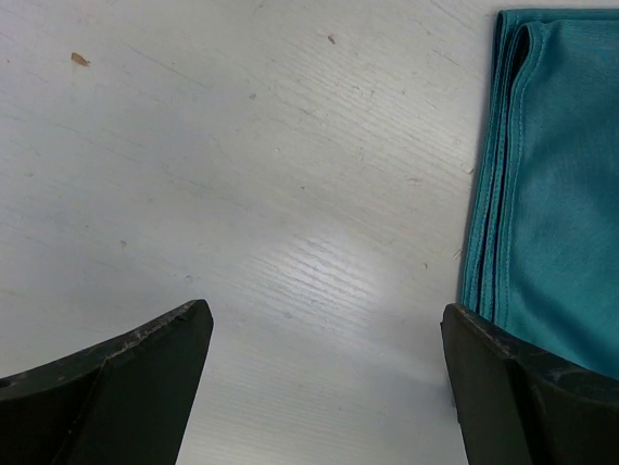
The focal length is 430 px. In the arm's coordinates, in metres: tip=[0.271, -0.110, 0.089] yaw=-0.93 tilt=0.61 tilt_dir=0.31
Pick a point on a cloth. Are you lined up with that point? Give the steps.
Cloth: pixel (580, 263)
Spot straight below the gripper: (297, 254)
Error right in the picture ≈ 0.167 m
Error up in the picture ≈ -0.015 m
Picture right, in the arm's axes = (cos(yaw), sin(yaw)) = (cos(-0.93), sin(-0.93)) = (0.598, -0.802)
Picture up, in the arm's axes = (-sin(yaw), cos(yaw)) = (0.802, 0.598)
Move = error right × picture right + error up × picture up = 0.167 × (0.598, -0.802) + (-0.015) × (0.802, 0.598) = (0.088, -0.143) m
Goal = tip + move = (0.271, -0.110) + (0.088, -0.143) = (0.359, -0.253) m
Length of the move = √(0.088² + (-0.143)²) = 0.168 m
Lined up (within 0.02 m)? 0.168 ≥ 0.02, so no
